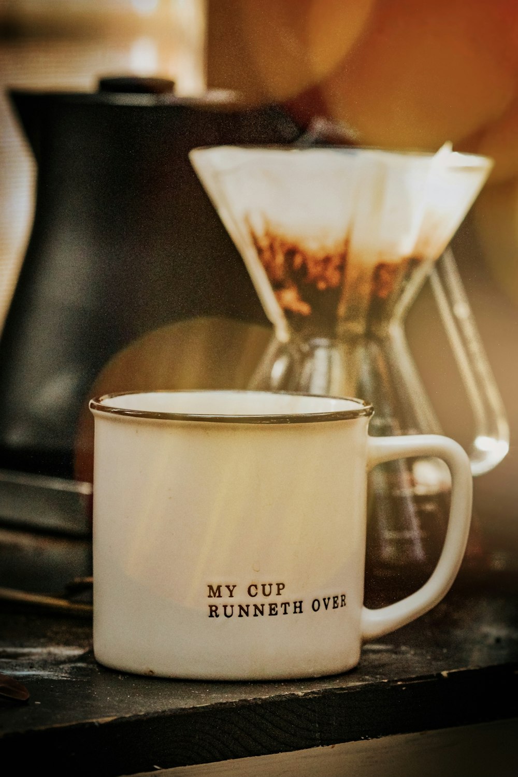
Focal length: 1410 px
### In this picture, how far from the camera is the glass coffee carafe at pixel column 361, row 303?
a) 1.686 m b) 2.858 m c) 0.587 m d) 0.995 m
c)

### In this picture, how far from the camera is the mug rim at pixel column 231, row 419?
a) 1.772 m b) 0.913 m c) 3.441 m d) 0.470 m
d)

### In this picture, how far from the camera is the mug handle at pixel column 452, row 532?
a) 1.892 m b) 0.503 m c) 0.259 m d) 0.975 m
b)

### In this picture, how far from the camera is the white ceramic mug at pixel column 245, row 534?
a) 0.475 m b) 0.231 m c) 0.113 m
a)

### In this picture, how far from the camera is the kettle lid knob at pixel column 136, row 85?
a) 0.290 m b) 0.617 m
b)

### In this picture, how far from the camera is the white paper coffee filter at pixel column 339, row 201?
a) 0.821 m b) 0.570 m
b)

